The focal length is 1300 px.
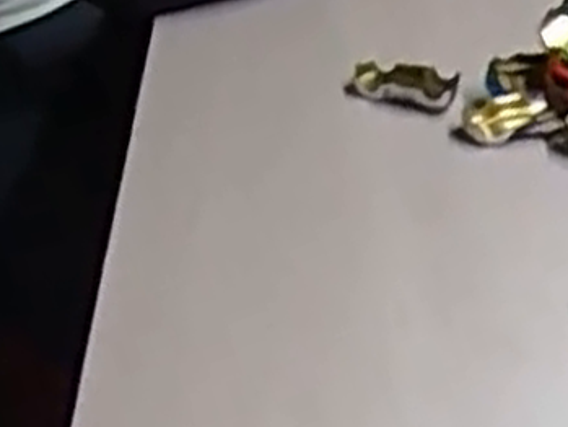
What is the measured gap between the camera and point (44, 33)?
40.52 inches

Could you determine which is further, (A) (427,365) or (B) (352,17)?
(B) (352,17)

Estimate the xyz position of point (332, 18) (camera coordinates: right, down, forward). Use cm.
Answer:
(3.3, -13.2, 87.7)

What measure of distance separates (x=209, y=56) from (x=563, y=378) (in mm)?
352

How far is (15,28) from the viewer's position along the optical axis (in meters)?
1.067

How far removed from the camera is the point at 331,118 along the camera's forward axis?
2.541 ft

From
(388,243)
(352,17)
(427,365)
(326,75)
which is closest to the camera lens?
(427,365)

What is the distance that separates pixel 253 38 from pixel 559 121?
8.07 inches

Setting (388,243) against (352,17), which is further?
(352,17)

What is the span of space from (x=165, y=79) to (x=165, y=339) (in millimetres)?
252

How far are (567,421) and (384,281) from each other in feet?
0.436

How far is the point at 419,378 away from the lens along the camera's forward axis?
57.5 centimetres

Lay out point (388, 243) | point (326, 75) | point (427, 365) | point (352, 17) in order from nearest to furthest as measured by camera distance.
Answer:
point (427, 365) < point (388, 243) < point (326, 75) < point (352, 17)

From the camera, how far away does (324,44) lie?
0.839 meters

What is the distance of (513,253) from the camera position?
0.651 meters

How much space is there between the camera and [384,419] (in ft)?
1.822

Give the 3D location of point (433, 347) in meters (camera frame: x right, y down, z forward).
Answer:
(0.068, 0.061, 0.590)

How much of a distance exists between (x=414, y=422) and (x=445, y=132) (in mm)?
242

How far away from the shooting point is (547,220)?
26.81 inches

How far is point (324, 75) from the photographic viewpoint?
0.801 meters

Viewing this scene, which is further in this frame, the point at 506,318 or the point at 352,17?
the point at 352,17

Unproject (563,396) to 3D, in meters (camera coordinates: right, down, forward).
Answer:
(0.120, 0.078, 0.560)

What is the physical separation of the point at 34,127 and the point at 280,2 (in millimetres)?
272
